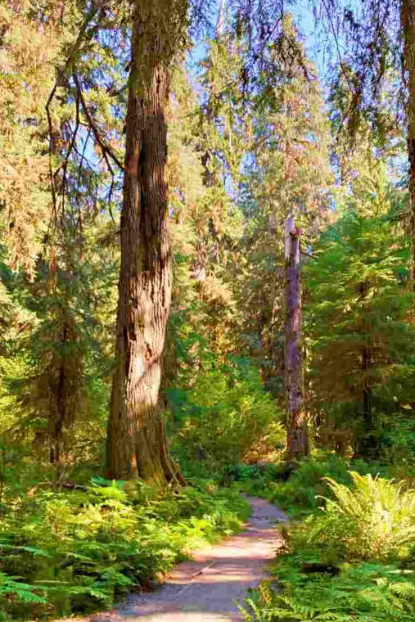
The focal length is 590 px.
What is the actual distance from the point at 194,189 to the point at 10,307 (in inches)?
204

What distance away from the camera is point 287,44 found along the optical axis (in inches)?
241

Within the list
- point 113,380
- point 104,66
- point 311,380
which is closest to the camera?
point 113,380

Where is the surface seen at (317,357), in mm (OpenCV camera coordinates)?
(3199, 1354, 17236)

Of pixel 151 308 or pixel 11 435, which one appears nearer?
pixel 151 308

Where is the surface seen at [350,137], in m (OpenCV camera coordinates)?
(1.38, -1.67, 5.81)

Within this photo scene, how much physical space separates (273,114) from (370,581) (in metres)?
14.2

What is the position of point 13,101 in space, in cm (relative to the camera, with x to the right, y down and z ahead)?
(-345, -372, 1084)

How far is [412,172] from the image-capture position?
5.05 m

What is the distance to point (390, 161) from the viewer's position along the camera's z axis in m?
9.81

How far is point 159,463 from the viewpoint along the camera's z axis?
8.89 meters

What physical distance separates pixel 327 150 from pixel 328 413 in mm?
7564

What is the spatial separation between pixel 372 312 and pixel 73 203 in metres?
8.18

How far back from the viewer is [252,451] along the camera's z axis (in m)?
20.6

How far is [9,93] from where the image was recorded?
10.7 meters

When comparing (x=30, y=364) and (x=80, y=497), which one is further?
(x=30, y=364)

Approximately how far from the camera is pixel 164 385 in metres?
14.5

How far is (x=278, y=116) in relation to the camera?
647 inches

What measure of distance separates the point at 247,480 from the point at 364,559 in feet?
36.2

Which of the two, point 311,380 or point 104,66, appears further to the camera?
point 311,380

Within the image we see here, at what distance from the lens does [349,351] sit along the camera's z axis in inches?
637

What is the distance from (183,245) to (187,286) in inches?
65.0

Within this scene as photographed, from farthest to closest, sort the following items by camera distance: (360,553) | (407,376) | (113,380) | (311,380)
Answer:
(311,380) > (407,376) > (113,380) > (360,553)
